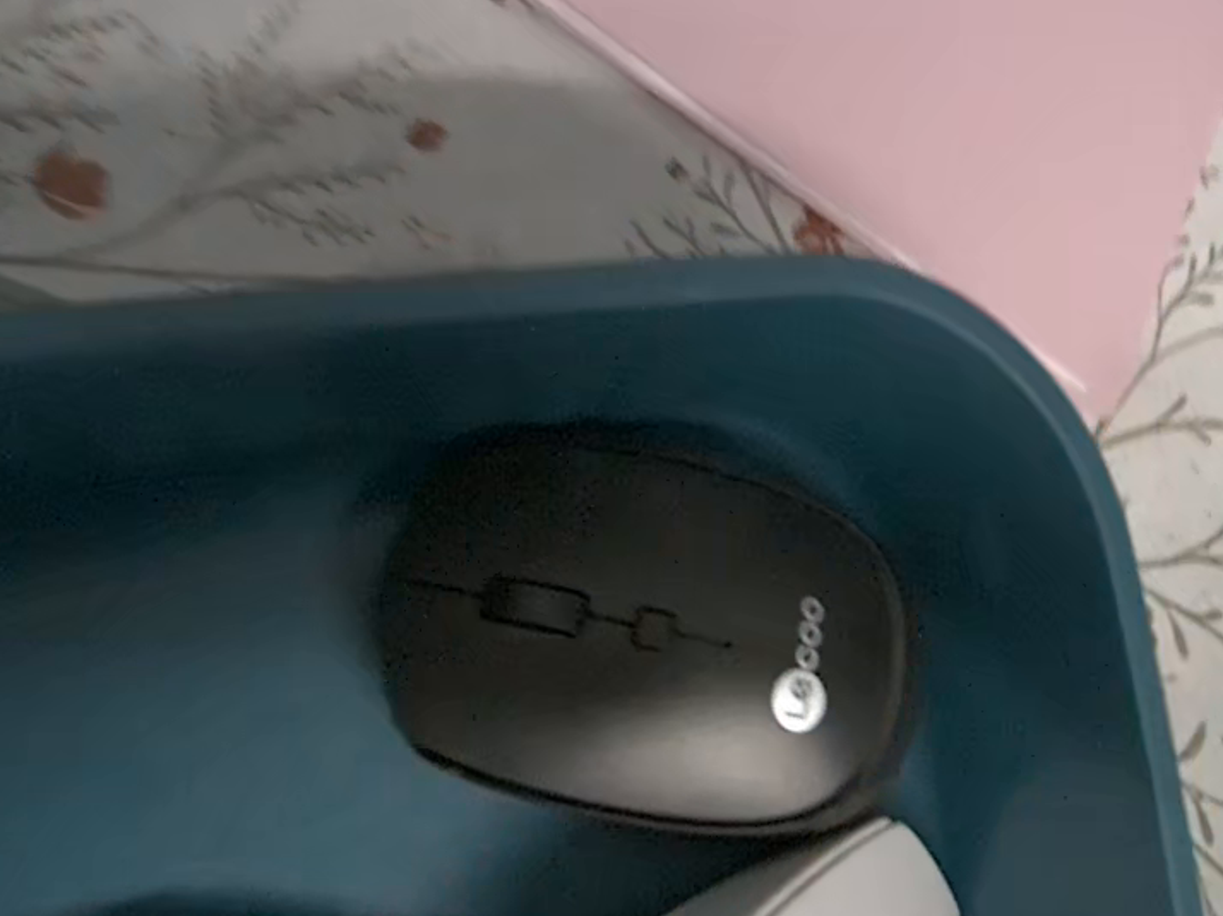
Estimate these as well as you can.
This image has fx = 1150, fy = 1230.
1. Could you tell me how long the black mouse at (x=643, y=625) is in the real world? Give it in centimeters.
Roughly 8.8 cm.
